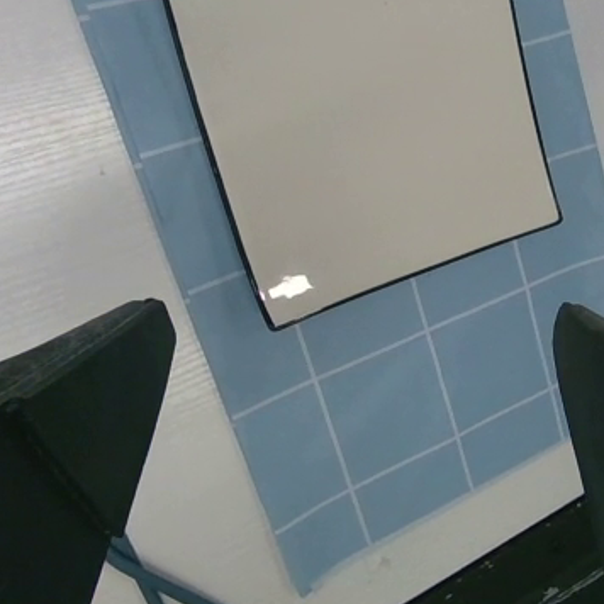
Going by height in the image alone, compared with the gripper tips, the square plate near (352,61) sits higher.
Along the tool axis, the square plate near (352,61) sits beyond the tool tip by 252 mm.
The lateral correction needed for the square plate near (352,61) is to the left.
